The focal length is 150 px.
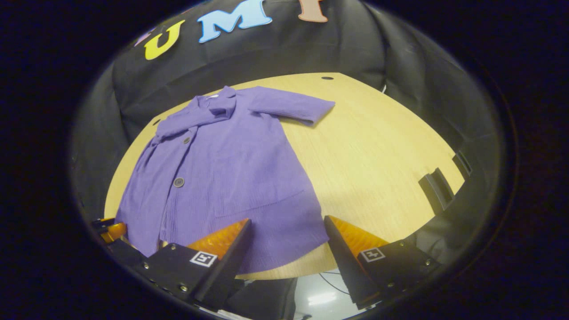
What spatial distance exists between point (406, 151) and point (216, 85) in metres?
0.784

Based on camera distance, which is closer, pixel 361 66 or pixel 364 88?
pixel 364 88

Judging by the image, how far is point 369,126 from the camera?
0.773 ft

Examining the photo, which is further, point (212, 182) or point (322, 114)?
point (322, 114)

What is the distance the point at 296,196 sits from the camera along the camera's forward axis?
15.8 cm

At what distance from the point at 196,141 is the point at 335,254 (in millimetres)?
314

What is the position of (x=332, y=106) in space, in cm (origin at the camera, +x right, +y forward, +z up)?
(10.4, 28.3, 14.5)

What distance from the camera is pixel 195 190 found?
17.1 cm

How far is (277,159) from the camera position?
0.648 feet

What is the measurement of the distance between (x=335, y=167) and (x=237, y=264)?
16.9cm

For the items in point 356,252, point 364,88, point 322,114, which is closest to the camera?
point 356,252

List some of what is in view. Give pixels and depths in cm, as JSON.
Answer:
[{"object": "table", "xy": [378, 155], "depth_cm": 18.7}]

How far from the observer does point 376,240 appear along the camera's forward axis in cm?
7.8

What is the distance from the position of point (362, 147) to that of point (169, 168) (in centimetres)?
34.0

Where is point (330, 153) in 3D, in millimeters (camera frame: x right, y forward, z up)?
(65, 201, 17)

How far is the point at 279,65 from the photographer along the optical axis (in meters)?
0.522

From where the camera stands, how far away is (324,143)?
0.711 ft

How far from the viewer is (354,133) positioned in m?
0.226
